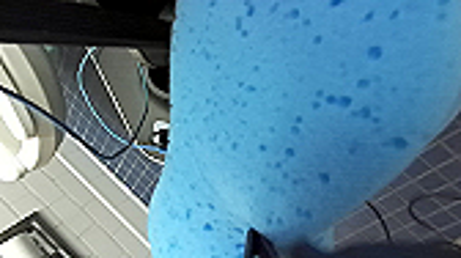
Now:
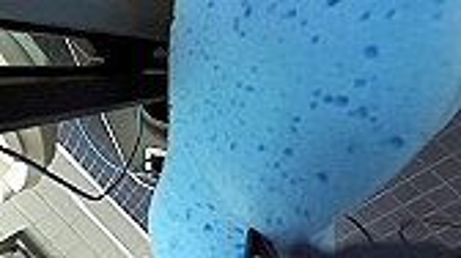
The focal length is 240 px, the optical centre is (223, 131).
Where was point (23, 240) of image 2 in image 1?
[37, 221]
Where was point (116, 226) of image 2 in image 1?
[127, 209]
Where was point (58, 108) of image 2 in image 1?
[68, 28]
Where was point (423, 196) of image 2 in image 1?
[433, 171]
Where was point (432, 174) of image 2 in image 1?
[443, 147]
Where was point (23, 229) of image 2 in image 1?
[37, 210]
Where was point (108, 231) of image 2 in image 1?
[119, 215]
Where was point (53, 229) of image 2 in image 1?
[66, 211]
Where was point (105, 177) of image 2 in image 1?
[114, 161]
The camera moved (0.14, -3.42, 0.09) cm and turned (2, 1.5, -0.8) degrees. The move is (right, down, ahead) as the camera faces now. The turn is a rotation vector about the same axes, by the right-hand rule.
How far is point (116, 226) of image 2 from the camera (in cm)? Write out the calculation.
Same point in image 1: (127, 209)
Lens distortion: small
Corrected for the turn = (127, 209) rotated by (-2, -1.5, 0.8) degrees = (117, 218)
Shift in y = 218 - 226 = -8 px, too small to triangulate
Depth by eye ~ 105.5 cm
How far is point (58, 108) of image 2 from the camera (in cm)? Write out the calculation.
Same point in image 1: (68, 28)
Lens distortion: small
Corrected for the turn = (68, 28) rotated by (-2, -1.5, 0.8) degrees = (63, 34)
Shift in y = 34 - 108 = -74 px
Pixels from centre = 34 - 131 = -97 px
Depth = (focal length * move down - pixels from centre * move ahead) / shift = (240 * (-3.42) - (-97) * 0.09) / (-74) = (-820.8 - (-8.73)) / (-74) = -812.07 / (-74) = 11.0 cm
